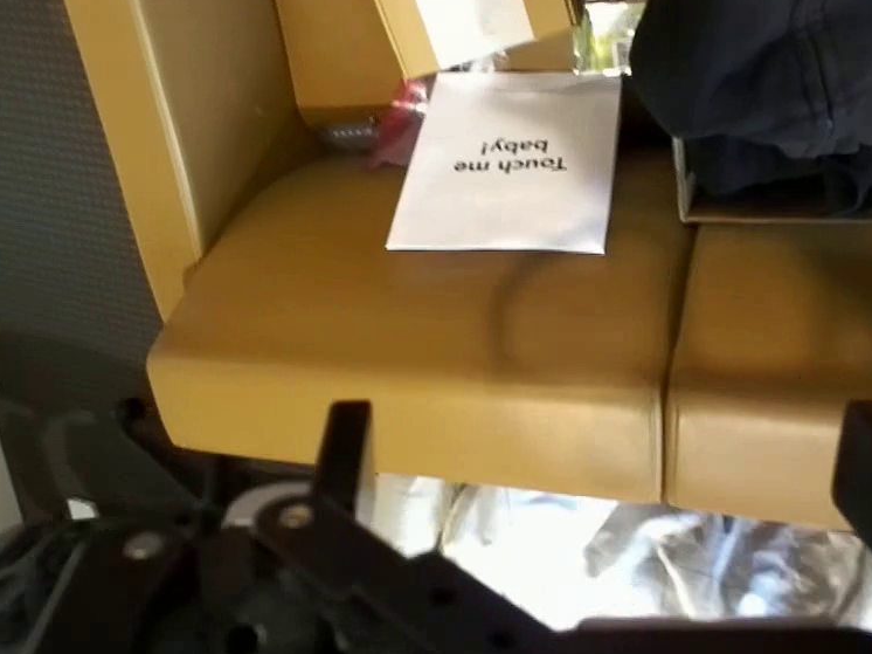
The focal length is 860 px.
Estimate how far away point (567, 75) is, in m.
1.007
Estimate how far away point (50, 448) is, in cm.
240.2
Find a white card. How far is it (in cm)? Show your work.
Position in the image: (516, 150)
Opposite edges: (412, 160), (614, 163)
Apparent size = √((614 − 412)² + (163 − 160)²) = 202 px
True size ≈ 23.2 cm
Depth = focal length × true size ÷ apparent size = 860 × 23.2 ÷ 202 = 98.8 cm
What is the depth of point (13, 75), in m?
1.810
